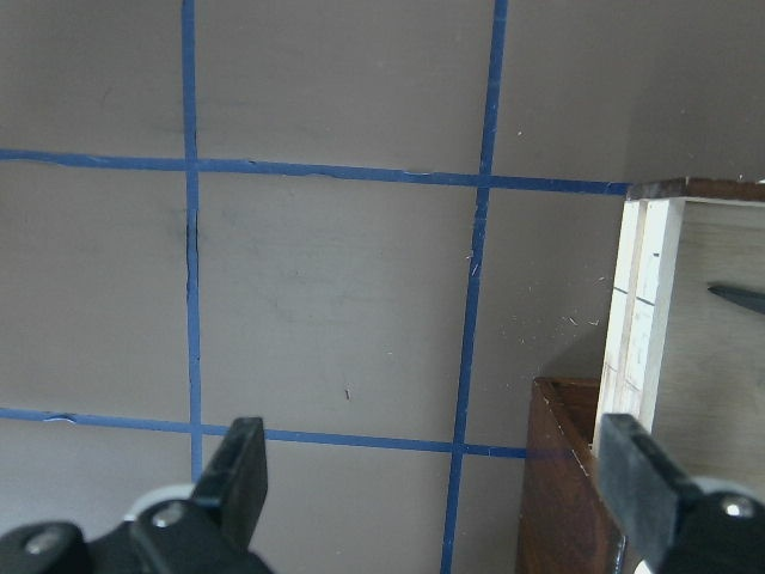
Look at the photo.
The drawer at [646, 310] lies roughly 19.3 cm from the fingertips.
